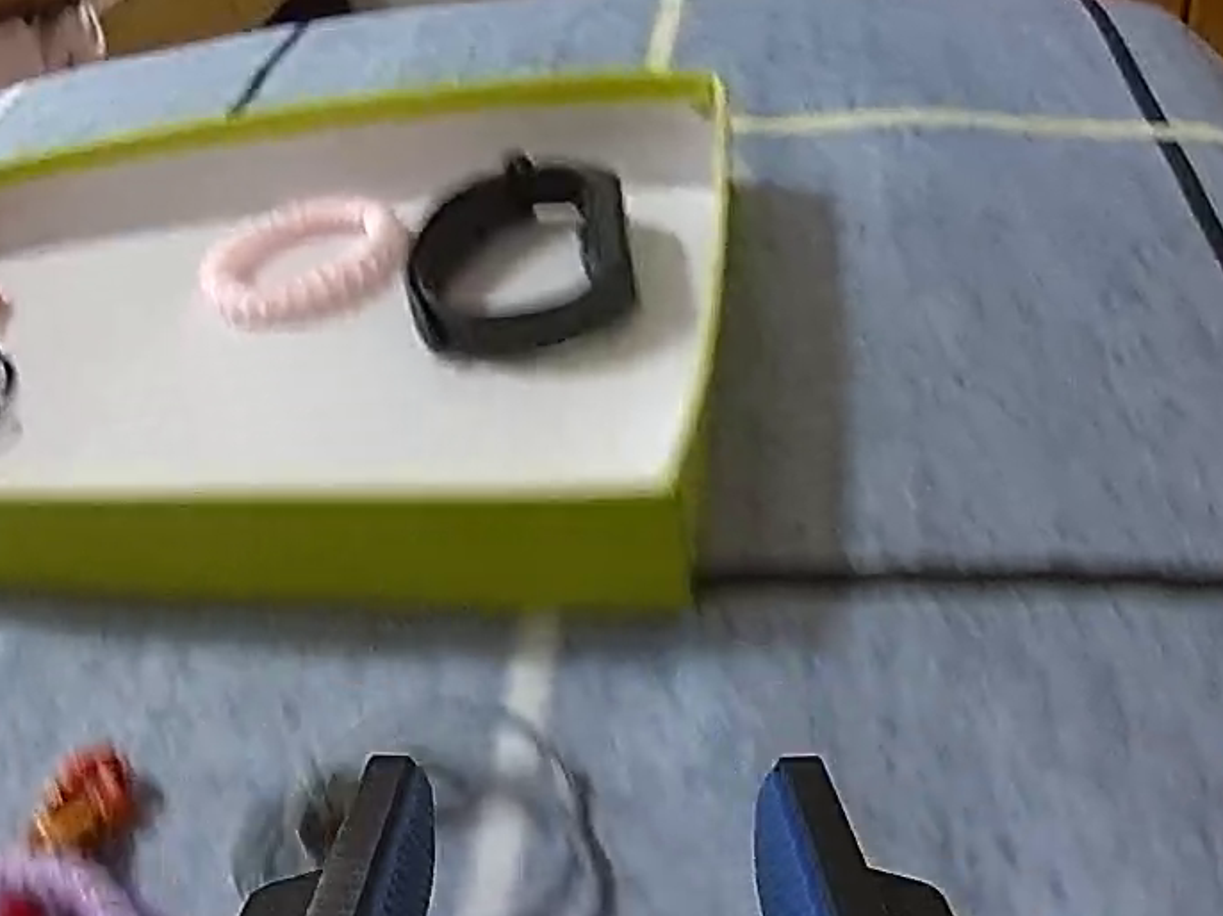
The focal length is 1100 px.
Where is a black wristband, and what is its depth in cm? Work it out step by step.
Position in the image: (489, 207)
Opposite edges: (407, 274), (627, 238)
Size in the image = √((627 - 407)² + (274 - 238)²) = 223 px
Physical size ≈ 5.2 cm
Distance from the camera = focal length · physical size / size in the image = 1100 · 5.2 / 223 = 25.7 cm
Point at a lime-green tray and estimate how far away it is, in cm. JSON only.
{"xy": [172, 457], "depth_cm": 23.8}
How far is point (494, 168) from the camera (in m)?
0.288
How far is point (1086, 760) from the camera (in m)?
0.157
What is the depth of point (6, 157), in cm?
39.0
